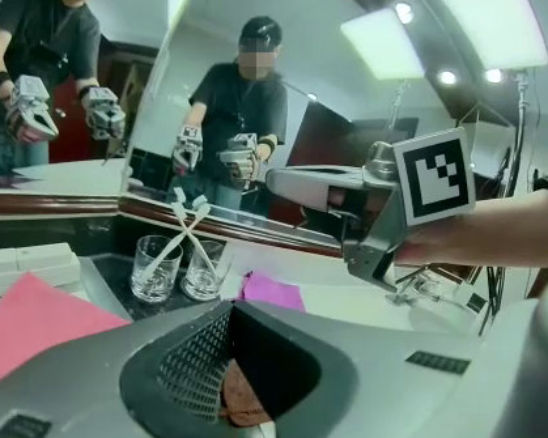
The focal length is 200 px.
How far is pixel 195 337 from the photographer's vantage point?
72 millimetres

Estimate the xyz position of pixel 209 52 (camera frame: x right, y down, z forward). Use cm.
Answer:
(-49.1, -143.2, 129.7)

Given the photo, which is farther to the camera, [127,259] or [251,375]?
[127,259]

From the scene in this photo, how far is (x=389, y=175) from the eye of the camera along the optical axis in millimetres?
161

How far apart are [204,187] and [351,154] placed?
1838 millimetres

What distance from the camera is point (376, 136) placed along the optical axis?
1.974 m

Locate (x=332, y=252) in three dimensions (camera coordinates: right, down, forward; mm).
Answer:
(173, 100, 583)

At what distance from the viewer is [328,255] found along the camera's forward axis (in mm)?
578

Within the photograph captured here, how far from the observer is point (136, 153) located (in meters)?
1.350

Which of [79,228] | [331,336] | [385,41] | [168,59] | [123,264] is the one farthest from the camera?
[168,59]

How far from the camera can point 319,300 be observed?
1.751 ft

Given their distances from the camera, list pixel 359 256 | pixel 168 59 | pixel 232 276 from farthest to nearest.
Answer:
1. pixel 168 59
2. pixel 232 276
3. pixel 359 256

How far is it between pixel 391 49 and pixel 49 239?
1.359 m

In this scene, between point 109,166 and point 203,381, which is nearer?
point 203,381

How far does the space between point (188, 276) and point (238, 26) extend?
6.389 feet

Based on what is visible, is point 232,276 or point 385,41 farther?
point 385,41

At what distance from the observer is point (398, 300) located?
72.6 cm

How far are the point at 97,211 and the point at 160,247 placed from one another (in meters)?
0.132

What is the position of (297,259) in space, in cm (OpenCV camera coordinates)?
(6.3, 10.7, 52.9)

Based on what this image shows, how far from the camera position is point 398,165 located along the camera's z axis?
0.142 meters

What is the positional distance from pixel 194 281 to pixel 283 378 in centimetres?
31.3

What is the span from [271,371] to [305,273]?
1.644ft

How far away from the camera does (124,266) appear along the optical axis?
31.4 centimetres
